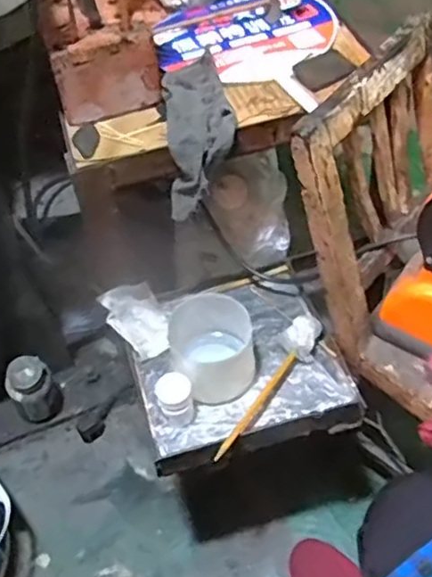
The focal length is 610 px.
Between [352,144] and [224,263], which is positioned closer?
[352,144]

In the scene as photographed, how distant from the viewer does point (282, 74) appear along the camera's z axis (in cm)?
68.8

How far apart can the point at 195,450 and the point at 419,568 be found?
30.1 cm

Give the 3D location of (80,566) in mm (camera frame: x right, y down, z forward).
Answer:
(-185, 379, 844)

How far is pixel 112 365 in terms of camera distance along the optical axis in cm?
102.7

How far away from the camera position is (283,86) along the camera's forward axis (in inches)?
26.58

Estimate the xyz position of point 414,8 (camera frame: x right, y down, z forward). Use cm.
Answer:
(65.7, -92.5, 203.2)

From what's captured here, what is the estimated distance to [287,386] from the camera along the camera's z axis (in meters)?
0.690

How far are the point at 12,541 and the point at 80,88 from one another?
63.8 cm

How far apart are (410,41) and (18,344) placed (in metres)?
0.654

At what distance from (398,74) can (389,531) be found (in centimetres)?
43.0

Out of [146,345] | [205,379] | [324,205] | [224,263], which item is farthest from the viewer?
[224,263]

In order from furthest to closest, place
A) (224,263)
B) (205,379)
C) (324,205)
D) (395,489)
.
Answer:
(224,263), (205,379), (324,205), (395,489)

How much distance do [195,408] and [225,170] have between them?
30.7 centimetres

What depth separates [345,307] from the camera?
0.656 metres

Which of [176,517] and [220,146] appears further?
[176,517]

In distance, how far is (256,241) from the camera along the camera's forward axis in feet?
2.628

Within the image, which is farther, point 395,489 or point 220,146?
point 220,146

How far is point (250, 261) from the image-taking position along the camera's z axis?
800 millimetres

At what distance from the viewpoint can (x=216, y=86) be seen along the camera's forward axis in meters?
0.665

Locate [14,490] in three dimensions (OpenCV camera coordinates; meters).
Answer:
(-0.298, 0.298, 0.910)

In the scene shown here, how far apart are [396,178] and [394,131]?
0.182ft

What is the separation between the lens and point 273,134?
0.651 meters
